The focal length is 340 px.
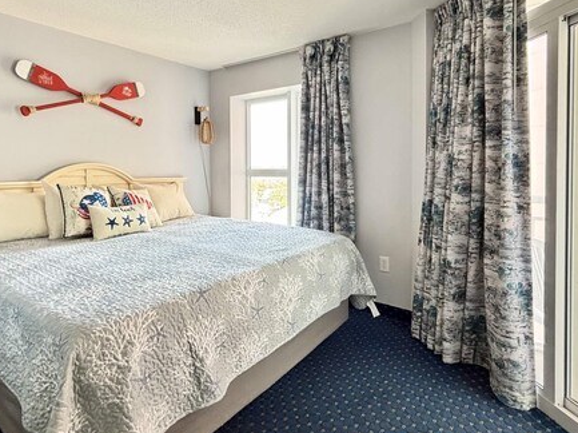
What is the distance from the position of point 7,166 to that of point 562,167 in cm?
351

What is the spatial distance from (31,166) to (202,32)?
171cm

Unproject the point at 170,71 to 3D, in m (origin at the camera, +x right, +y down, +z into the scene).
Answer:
(-1.27, -1.55, 3.47)

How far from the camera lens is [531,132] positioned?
74.6 inches

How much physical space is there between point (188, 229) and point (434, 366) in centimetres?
193

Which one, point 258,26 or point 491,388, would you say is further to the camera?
point 258,26

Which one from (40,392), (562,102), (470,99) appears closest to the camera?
(40,392)

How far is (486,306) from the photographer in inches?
77.3

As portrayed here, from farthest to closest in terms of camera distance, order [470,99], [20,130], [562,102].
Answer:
[20,130] > [470,99] > [562,102]

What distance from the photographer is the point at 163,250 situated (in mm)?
2093

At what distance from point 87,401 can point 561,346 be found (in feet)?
6.76

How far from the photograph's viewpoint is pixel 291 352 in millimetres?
2131

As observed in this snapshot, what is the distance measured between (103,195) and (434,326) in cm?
253

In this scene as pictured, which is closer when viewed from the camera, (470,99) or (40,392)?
(40,392)

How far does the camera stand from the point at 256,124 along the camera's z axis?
12.9 ft

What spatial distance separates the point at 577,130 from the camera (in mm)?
1656

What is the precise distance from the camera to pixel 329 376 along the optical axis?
2.09m

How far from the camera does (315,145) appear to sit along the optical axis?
3.08 meters

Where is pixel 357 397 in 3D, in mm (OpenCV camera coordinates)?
(347, 913, 1909)

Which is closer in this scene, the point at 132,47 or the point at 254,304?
the point at 254,304

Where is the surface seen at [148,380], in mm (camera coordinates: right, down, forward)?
(-485, 551, 1253)

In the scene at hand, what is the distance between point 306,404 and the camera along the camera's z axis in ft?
6.10

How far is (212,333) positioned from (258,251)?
67 centimetres
